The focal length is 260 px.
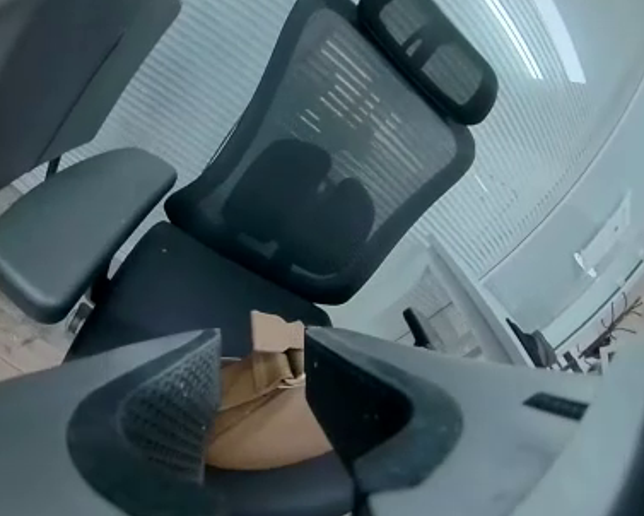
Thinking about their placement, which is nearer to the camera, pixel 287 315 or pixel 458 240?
pixel 287 315

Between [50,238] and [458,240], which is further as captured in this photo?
[458,240]

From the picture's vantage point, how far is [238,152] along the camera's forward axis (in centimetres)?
40.6

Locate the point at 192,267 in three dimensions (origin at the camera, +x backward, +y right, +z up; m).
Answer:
(-0.438, -0.236, -0.024)

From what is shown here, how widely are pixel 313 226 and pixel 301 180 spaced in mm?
105

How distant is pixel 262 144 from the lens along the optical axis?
1.371ft

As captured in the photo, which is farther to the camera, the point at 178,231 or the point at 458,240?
the point at 458,240

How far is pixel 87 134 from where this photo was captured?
365 millimetres

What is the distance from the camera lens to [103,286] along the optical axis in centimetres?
29.1

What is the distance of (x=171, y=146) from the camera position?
21.80 inches

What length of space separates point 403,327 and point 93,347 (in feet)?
3.384

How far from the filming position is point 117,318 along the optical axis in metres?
0.277

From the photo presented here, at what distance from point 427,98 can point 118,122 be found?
773 millimetres

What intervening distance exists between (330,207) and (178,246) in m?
0.312

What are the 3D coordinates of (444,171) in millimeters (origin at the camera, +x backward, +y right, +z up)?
(-577, 298, 192)

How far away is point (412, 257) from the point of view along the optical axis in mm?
885

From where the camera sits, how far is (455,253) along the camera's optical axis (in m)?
0.935
